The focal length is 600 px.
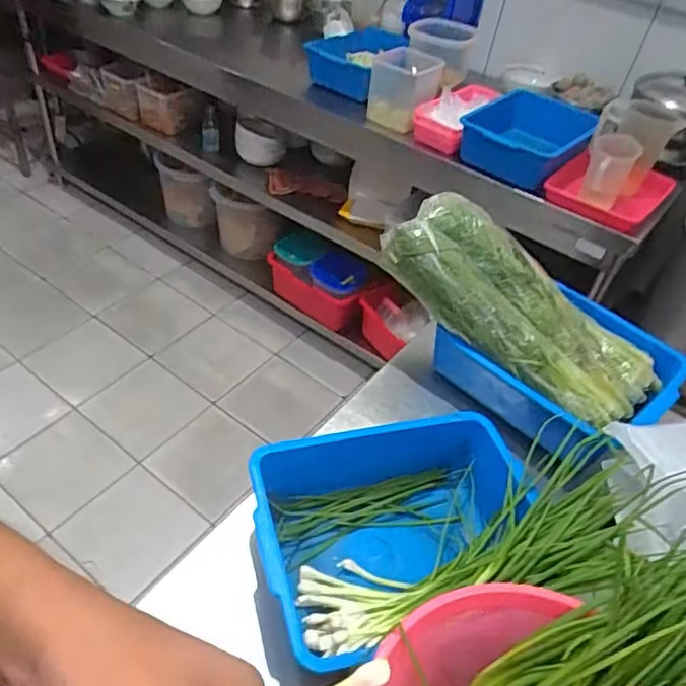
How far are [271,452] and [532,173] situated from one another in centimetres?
96.8

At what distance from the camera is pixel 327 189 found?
185.9cm

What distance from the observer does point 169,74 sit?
188.4 centimetres

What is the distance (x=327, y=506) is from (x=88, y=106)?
2.148m

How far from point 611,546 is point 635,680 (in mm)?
153

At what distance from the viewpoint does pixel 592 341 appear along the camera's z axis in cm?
84.8

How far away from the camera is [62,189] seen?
262.1 centimetres

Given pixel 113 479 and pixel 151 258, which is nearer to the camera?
pixel 113 479

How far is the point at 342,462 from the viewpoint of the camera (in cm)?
71.1

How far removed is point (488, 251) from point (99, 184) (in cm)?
214.8

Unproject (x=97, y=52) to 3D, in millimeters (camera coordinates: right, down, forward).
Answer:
(-845, -1001, 2058)

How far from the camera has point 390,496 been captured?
0.741 metres

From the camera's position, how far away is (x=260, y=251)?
2.109 m

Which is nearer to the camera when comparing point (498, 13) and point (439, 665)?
point (439, 665)

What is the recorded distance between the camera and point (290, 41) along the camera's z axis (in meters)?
2.322

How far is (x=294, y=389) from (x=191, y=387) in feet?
1.136

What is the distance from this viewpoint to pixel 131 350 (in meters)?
2.025

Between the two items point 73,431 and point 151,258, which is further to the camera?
point 151,258

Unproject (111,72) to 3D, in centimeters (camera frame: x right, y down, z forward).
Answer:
(-80.6, -93.9, 207.6)

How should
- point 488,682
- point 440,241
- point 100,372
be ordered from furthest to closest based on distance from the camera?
point 100,372
point 440,241
point 488,682

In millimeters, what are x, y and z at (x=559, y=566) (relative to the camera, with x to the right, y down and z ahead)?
(213, 221, 600)

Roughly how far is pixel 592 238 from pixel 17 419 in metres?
1.714

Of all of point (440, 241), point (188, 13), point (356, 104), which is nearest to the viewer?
point (440, 241)
